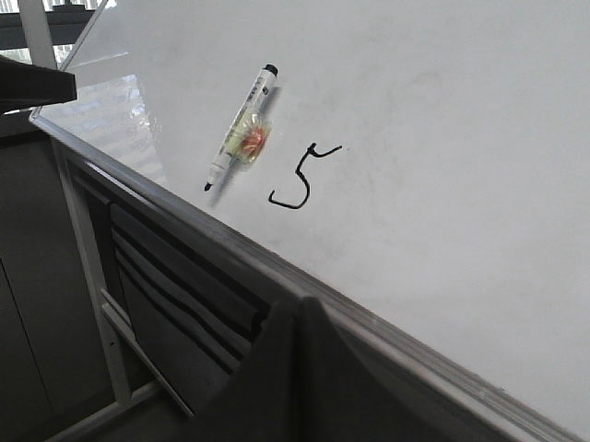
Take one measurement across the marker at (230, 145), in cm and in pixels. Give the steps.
Physical size ≈ 13.1 cm
Edges: (206, 191), (273, 66)
Size in pixels = √((273 − 206)² + (191 − 66)²) = 142 px
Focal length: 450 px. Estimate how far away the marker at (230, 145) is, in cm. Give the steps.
Distance from the camera = focal length × physical size / size in pixels = 450 × 13.1 / 142 = 41.5 cm
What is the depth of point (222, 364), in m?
0.54
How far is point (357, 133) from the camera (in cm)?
36.0
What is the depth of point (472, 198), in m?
0.28
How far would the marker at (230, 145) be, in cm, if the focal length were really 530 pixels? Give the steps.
Distance from the camera = focal length × physical size / size in pixels = 530 × 13.1 / 142 = 48.9 cm
